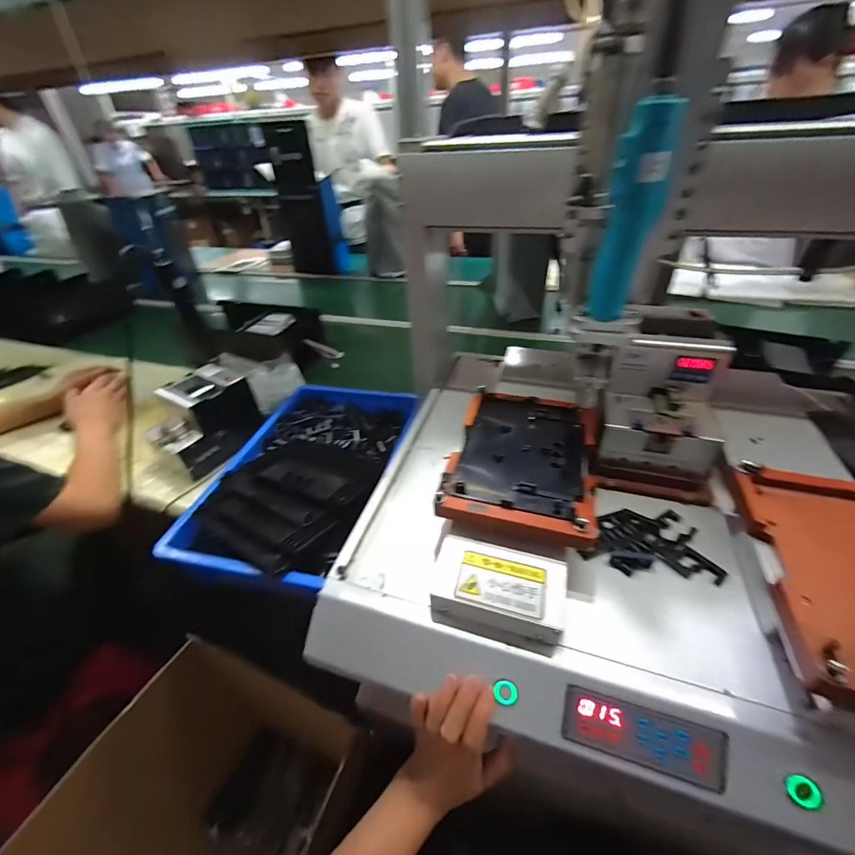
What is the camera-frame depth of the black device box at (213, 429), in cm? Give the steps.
Edge pixels: (240, 374), (165, 453)
Actual span across the view ≈ 22.2 cm
Apparent span = sqrt((240 - 165)^2 + (453 - 374)^2) = 109 px
Focal length ≈ 380 px
Depth = focal length * actual span / apparent span = 380 * 22.2 / 109 = 77.4 cm
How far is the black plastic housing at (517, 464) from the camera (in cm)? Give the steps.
Edge pixels: (463, 441), (585, 468)
Actual span across the view ≈ 14.8 cm
Apparent span = sqrt((585 - 463)^2 + (468 - 441)^2) = 125 px
Depth = focal length * actual span / apparent span = 380 * 14.8 / 125 = 45.0 cm
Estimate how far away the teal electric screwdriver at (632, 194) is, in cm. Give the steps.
Edge pixels: (659, 93), (608, 323)
Actual span across the view ≈ 20.7 cm
Apparent span = sqrt((659 - 608)^2 + (323 - 93)^2) = 236 px
Depth = focal length * actual span / apparent span = 380 * 20.7 / 236 = 33.3 cm
